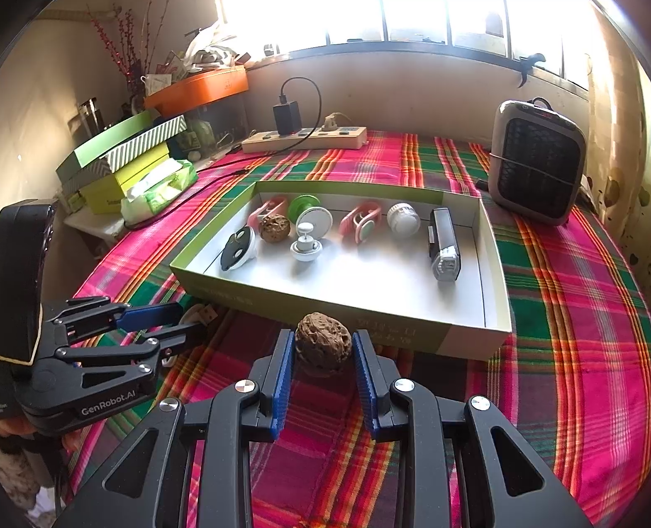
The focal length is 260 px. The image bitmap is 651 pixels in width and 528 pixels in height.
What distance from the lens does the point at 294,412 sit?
12.7 cm

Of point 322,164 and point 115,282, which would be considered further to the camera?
point 322,164

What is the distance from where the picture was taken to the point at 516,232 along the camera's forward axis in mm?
216

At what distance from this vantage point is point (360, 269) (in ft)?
0.661

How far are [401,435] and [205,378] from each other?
136 mm

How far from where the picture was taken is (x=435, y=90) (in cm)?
41.7

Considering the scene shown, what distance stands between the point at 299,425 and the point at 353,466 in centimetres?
3.8

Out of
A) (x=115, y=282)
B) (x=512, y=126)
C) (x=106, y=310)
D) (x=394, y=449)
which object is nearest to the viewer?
(x=394, y=449)

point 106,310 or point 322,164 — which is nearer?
point 106,310

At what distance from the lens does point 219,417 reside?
6.0cm

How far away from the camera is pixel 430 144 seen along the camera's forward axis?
16.71 inches

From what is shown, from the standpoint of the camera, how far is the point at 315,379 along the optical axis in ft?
0.464

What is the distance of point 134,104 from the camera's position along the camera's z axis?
20.40 inches

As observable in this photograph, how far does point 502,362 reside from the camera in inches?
5.00

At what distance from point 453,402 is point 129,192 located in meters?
0.455

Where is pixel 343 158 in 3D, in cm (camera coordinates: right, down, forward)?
(3.0, -17.4, 39.3)

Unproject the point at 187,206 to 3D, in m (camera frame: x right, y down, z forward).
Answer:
(-0.209, -0.089, 0.341)

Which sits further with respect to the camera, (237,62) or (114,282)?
(237,62)

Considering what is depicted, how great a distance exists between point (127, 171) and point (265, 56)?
0.460m

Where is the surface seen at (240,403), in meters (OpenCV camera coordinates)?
(-0.027, 0.044, 0.068)

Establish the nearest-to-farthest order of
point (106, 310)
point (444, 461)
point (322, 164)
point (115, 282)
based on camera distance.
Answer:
point (444, 461)
point (106, 310)
point (115, 282)
point (322, 164)

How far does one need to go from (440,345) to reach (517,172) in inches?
8.64

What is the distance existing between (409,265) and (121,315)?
0.746ft
